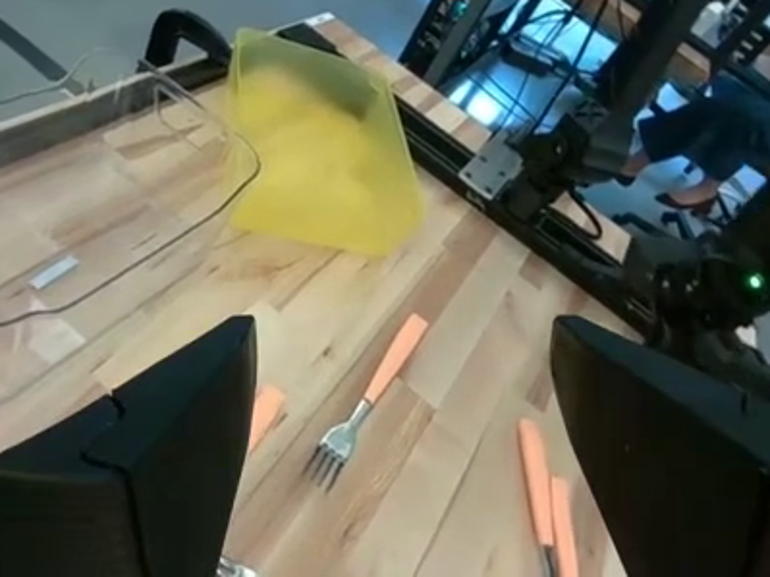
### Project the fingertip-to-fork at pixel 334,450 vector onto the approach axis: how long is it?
28.1 cm

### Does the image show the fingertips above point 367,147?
no

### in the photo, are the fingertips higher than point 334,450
yes

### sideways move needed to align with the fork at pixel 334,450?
2.1 cm left

